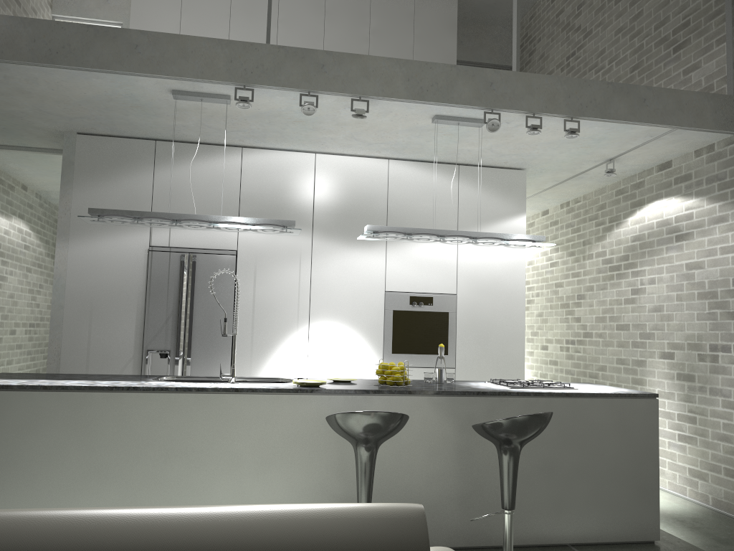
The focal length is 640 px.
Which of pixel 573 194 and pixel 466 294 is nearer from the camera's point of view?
pixel 466 294

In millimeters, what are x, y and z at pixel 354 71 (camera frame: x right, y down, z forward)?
(-89, -1445, 4503)

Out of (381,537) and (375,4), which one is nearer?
(381,537)

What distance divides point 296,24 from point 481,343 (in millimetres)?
4864

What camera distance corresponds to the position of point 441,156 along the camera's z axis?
5.96m

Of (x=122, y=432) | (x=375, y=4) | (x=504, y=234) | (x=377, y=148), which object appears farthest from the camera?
(x=375, y=4)

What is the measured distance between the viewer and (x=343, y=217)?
19.5 ft

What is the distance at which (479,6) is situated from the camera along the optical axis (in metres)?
9.05

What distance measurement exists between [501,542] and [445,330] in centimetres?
233

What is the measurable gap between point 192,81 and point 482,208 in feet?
10.0

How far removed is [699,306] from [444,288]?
7.19 feet

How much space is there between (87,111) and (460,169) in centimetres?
334

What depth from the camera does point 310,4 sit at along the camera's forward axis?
325 inches

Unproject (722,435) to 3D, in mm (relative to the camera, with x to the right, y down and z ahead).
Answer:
(2825, 1269, 5057)

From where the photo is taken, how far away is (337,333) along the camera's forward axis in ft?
19.2

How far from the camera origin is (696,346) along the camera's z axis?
5394 mm

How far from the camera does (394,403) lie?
3956 mm

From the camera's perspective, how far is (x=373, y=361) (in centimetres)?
588

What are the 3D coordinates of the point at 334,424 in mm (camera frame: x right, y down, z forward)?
(-173, 790, 3376)

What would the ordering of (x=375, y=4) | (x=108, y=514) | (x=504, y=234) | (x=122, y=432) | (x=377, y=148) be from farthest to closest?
(x=375, y=4), (x=377, y=148), (x=504, y=234), (x=122, y=432), (x=108, y=514)

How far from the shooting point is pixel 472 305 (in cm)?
610

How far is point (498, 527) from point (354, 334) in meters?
2.33

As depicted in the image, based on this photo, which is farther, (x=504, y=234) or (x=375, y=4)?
(x=375, y=4)
